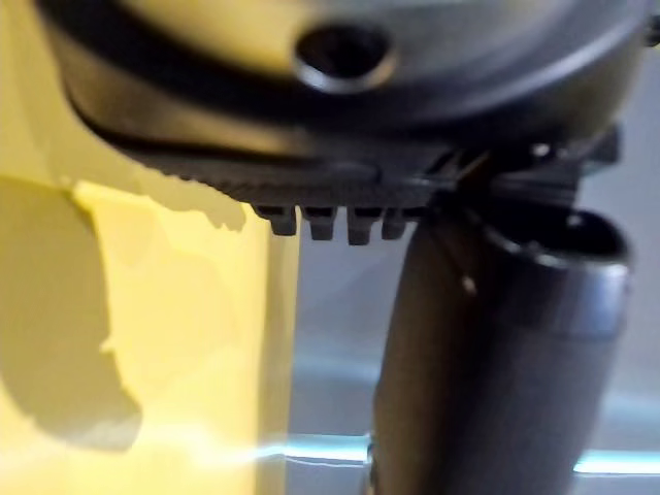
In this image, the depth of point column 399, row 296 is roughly 7 cm.
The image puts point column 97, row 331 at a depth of 11 cm.
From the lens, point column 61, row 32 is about 4 cm away.
